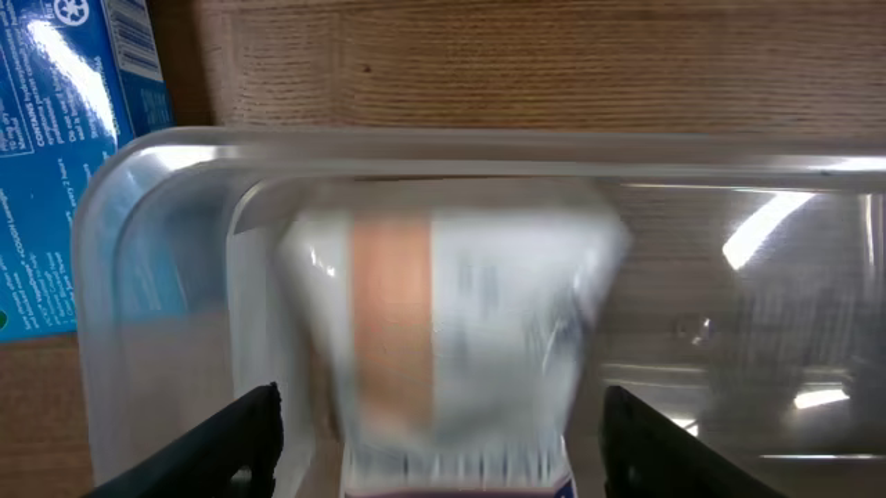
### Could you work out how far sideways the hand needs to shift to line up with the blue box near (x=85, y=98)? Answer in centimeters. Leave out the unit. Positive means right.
-10.1

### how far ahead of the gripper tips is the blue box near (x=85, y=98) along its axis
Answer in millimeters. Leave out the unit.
61

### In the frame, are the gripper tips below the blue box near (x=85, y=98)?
yes

